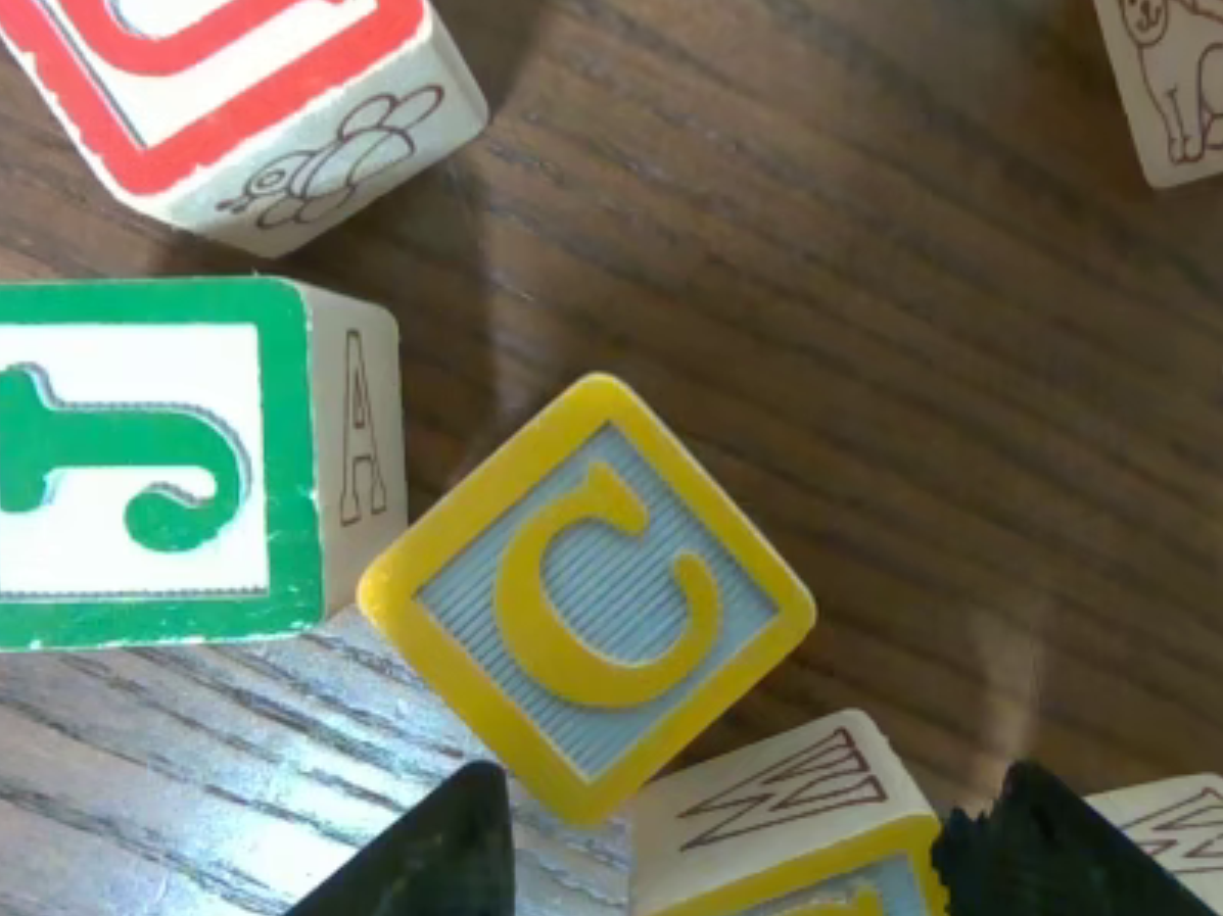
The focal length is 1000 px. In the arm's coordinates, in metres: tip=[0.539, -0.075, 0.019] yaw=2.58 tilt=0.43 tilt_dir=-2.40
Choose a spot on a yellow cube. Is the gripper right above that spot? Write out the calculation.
Yellow cube: at (583, 595)
Spot straight below the gripper: (732, 821)
Gap right in the image: about -0.014 m
Gap up in the image: about 0.022 m
Image right, in the arm's axes = (cos(yaw), sin(yaw)) = (cos(2.58), sin(2.58)) = (-0.846, 0.533)
Image up, in the arm's axes = (-sin(yaw), cos(yaw)) = (-0.533, -0.846)
Move = gap right * image right + gap up * image up = -0.014 * (-0.846, 0.533) + 0.022 * (-0.533, -0.846) = (0.000, -0.026) m
New position = tip + move = (0.539, -0.075) + (0.000, -0.026) = (0.539, -0.101) m
Length of the move = sqrt(0.000^2 + (-0.026)^2) = 0.026 m
Lined up (within 0.02 m)? 0.026 >= 0.02, so no
